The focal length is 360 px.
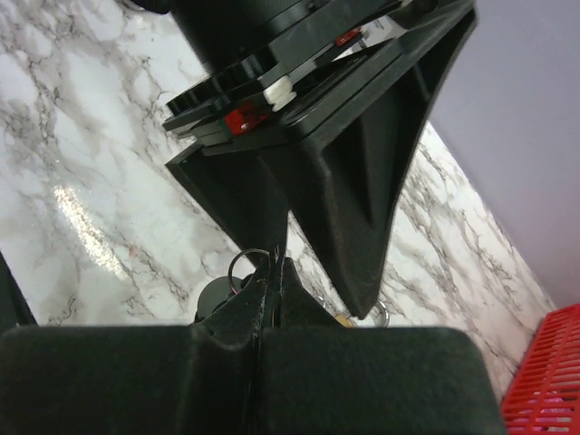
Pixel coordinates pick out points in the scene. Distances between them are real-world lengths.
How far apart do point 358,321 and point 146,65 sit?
1.344ft

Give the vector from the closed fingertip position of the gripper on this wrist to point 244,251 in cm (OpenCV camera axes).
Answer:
(-1.9, -0.3, 3.3)

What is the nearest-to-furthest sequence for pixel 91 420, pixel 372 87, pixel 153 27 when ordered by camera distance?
pixel 91 420 < pixel 372 87 < pixel 153 27

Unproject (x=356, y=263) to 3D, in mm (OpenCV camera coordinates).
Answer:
(23, 16, 127)

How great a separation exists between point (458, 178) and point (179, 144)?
522 millimetres

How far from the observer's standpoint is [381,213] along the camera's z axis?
0.133 m

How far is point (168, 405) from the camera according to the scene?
3.2 centimetres

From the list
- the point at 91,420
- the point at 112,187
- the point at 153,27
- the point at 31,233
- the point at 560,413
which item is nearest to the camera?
the point at 91,420

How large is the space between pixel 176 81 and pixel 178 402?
478mm

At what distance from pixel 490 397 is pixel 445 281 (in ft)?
1.848

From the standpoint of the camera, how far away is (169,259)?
35.7cm

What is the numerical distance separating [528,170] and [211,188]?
65.3 cm

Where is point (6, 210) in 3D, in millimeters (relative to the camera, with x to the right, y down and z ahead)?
(-249, -8, 307)

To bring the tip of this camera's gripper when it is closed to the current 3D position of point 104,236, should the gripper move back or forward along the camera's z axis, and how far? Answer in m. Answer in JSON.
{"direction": "forward", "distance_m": 0.187}

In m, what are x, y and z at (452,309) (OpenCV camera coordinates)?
(0.239, 0.134, 0.527)

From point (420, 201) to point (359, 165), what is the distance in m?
0.513

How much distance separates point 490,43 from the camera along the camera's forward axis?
23.58 inches

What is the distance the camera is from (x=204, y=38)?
12.1 cm

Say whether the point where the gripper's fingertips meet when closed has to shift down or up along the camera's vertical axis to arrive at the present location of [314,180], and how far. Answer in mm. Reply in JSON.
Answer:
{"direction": "up", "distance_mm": 30}

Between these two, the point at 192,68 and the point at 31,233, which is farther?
the point at 192,68

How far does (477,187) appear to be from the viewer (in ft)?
2.290

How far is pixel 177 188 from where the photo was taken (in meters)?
0.392

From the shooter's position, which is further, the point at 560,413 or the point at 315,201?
the point at 560,413

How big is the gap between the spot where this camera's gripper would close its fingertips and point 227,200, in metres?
0.045

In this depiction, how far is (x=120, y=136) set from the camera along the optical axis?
384 mm

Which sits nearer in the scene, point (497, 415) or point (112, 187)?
point (497, 415)

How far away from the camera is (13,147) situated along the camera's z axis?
1.079 feet
